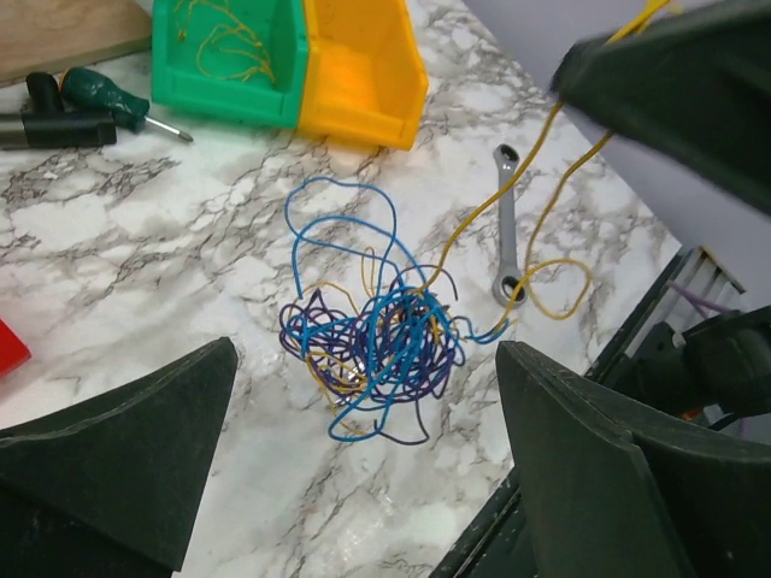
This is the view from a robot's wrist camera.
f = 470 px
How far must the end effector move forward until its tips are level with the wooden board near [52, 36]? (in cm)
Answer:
32.6 centimetres.
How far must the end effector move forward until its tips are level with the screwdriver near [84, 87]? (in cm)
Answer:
26.8 centimetres.
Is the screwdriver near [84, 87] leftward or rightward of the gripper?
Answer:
Left.
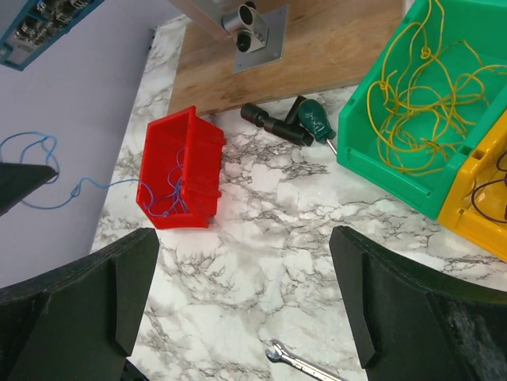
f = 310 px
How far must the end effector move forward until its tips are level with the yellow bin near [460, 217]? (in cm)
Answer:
6.9 centimetres.
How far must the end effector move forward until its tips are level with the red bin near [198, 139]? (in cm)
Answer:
28.4 centimetres.
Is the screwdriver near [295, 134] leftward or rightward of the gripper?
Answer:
Right.
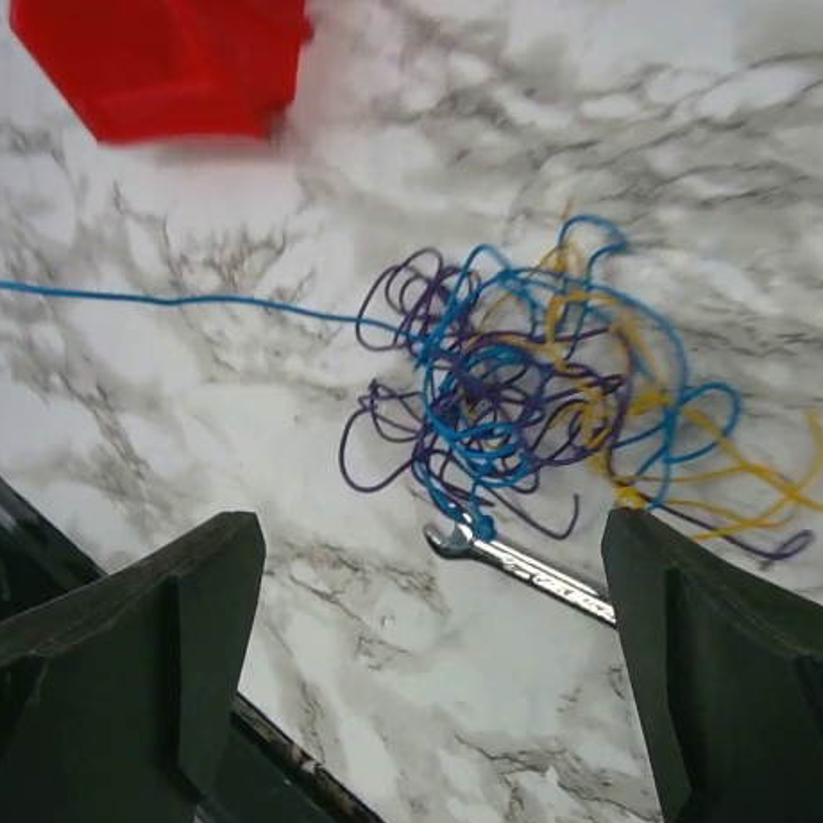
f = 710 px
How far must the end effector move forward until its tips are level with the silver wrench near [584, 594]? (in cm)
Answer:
4.2 centimetres.
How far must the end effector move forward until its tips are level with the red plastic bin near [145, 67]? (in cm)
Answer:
30.5 centimetres.
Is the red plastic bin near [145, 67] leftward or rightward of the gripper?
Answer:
Left.
